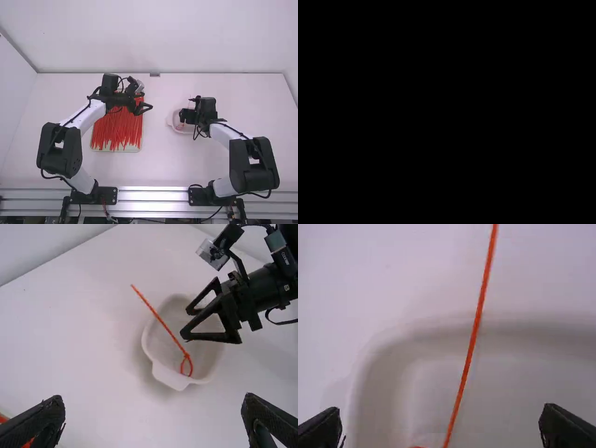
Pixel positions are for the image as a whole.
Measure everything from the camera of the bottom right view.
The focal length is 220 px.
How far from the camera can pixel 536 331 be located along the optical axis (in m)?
0.14

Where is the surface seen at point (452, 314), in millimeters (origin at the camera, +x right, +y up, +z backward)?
(5, 18, -184)

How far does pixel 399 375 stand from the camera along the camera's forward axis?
0.581 ft

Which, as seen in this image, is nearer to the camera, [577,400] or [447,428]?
[577,400]

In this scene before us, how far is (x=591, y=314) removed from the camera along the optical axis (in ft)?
0.50

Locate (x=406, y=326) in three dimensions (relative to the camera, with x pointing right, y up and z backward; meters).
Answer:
(-0.037, 0.008, -0.195)

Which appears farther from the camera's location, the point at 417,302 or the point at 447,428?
the point at 417,302

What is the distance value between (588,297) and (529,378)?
0.07m

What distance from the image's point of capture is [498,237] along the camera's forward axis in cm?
18.7

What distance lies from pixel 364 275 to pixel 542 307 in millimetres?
173

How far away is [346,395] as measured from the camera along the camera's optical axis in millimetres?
199

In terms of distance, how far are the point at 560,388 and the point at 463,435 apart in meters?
0.08

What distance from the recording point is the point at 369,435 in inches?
6.07

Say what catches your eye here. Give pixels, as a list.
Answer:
- tie (473, 336)

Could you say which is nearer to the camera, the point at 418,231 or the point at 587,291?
the point at 587,291

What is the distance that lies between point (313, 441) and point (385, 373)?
92mm

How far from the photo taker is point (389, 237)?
0.732 feet

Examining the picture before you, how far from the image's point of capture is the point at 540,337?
14.4cm
